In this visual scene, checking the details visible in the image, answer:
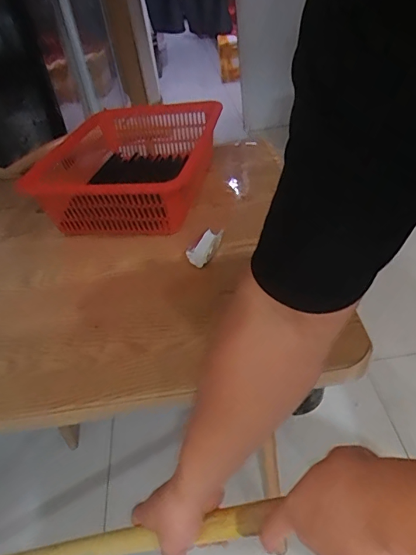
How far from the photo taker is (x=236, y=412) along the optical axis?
35.8 centimetres

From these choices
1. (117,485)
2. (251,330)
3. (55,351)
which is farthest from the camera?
(117,485)

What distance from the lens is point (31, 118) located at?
6.999 feet

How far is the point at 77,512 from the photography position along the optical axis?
1160 mm

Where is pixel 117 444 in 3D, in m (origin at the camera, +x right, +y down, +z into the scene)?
(-0.260, 0.481, 1.263)

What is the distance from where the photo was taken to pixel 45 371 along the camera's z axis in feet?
1.82

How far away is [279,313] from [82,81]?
2.46 m

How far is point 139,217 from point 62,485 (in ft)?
2.74

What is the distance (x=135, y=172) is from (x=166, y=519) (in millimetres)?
736

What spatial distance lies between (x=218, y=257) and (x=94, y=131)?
1.557 feet

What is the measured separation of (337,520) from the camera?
0.31m

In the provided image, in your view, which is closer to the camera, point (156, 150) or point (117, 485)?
point (156, 150)

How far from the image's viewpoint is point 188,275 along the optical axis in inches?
26.69

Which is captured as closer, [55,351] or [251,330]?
[251,330]

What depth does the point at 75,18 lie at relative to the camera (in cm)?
222.0

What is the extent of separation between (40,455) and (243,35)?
7.704 ft

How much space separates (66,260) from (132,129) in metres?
0.39

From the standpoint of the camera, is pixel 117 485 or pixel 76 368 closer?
pixel 76 368

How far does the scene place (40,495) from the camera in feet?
3.77

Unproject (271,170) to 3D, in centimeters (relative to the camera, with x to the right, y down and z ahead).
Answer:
(13.7, -23.0, 94.1)

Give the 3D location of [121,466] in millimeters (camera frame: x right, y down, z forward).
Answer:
(-243, 528, 1226)

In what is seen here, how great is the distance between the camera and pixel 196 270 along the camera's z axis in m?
0.68

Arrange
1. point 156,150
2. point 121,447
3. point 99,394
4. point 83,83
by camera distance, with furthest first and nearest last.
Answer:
point 83,83, point 121,447, point 156,150, point 99,394
